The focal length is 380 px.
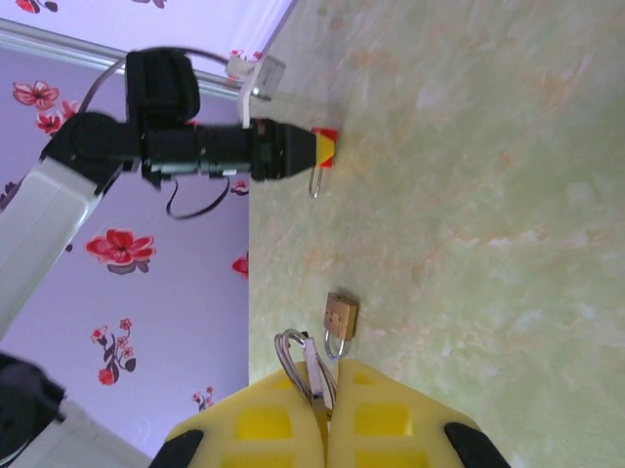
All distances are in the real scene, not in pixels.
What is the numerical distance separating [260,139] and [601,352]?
0.335 metres

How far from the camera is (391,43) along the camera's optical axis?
15.09 inches

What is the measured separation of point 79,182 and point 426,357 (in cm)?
34.9

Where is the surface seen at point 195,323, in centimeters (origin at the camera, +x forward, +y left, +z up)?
(75.6, 23.8, -17.6)

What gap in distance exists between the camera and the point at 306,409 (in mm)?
68

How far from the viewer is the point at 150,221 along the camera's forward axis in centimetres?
75.4

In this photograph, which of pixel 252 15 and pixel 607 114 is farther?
pixel 252 15

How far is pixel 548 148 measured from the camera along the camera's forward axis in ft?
0.773

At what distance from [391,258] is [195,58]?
26.21 inches

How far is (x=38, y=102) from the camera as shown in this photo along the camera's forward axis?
699mm

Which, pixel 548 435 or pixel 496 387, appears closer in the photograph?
pixel 548 435

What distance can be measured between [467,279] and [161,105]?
1.097ft

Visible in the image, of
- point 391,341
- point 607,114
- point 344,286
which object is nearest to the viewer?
point 607,114

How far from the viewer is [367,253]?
1.299ft

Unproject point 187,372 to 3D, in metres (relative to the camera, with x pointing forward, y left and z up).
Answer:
(0.730, 0.247, -0.267)

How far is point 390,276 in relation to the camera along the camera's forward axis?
36.1 centimetres

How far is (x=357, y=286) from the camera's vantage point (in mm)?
406

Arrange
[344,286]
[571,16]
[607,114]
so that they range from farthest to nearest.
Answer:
[344,286]
[571,16]
[607,114]

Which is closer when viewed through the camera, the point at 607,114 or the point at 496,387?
the point at 607,114

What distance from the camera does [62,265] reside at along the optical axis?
2.197ft

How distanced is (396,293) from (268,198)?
0.367 m

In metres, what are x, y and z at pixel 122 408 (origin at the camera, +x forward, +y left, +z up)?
(0.670, 0.343, -0.309)

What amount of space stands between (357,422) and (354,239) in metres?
0.356
